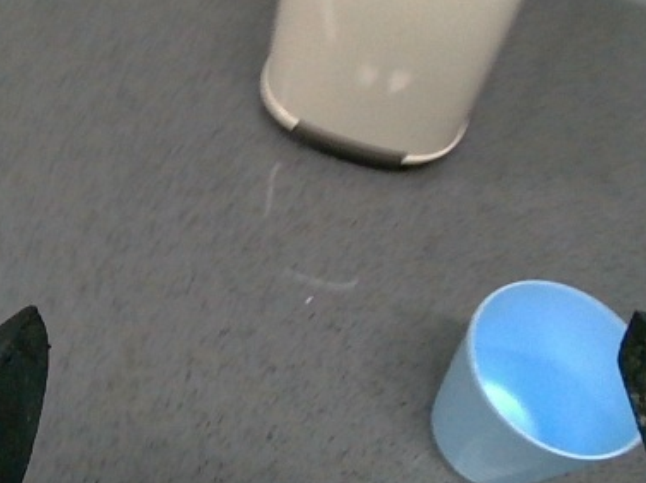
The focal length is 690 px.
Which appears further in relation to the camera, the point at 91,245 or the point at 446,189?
the point at 446,189

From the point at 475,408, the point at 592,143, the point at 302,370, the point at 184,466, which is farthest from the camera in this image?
the point at 592,143

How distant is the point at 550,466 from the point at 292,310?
0.149m

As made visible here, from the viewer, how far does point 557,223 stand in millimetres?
444

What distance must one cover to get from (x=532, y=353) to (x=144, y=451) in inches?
7.37

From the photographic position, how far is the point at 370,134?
0.408m

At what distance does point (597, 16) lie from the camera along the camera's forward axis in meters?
0.600

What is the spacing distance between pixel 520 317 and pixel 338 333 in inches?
3.71

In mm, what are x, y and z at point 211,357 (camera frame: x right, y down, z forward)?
(-56, 58, 344)

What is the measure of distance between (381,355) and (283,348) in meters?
0.051

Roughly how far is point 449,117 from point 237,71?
0.512 ft

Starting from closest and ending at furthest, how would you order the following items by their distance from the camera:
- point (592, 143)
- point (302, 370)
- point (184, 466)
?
point (184, 466) < point (302, 370) < point (592, 143)

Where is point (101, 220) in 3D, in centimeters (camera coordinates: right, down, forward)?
(-12.5, -1.2, 37.7)

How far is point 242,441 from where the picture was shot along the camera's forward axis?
1.062 ft

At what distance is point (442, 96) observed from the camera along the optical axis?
0.385m

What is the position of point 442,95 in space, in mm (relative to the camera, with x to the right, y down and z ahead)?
(66, -82, 384)

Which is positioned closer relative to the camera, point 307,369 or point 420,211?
point 307,369

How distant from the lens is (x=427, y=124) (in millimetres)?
401

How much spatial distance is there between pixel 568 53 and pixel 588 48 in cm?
2.3

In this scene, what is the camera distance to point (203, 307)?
35.9 cm

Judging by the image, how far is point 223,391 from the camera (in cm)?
33.6

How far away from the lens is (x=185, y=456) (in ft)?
1.031

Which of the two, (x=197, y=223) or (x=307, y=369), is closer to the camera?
(x=307, y=369)
